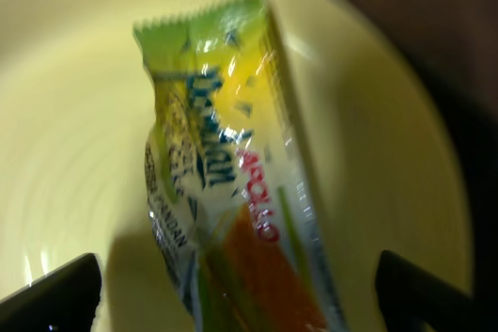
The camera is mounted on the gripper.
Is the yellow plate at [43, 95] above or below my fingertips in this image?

above

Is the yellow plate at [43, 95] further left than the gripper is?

yep

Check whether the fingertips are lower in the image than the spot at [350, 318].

nope

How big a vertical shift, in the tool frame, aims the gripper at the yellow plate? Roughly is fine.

up 50 mm

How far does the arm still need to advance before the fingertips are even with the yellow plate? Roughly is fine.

~35 mm

